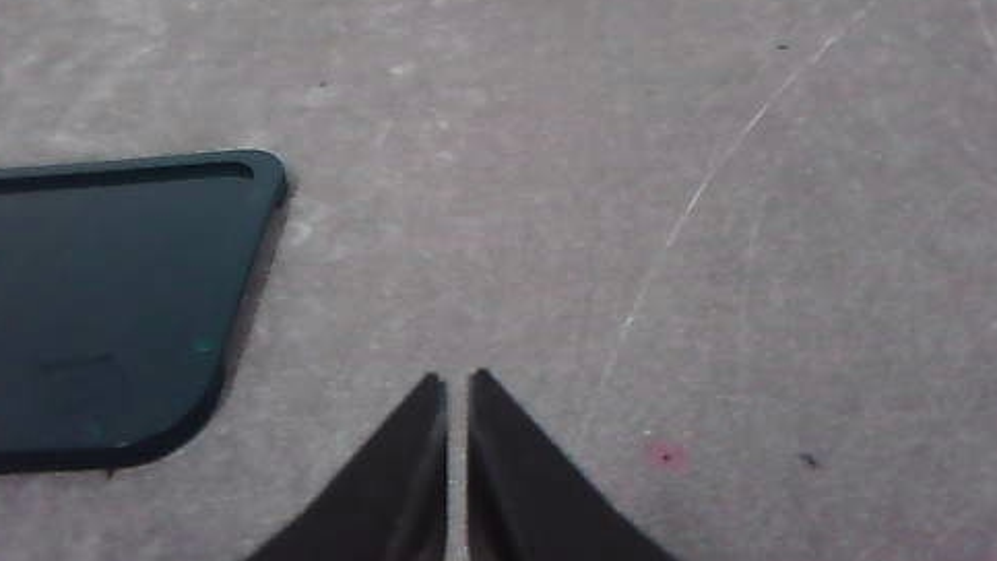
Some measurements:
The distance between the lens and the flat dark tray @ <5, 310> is 33.4cm.
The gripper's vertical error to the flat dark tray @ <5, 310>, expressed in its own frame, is 9.2cm down.
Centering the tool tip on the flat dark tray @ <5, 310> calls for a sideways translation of 16.0cm to the left.
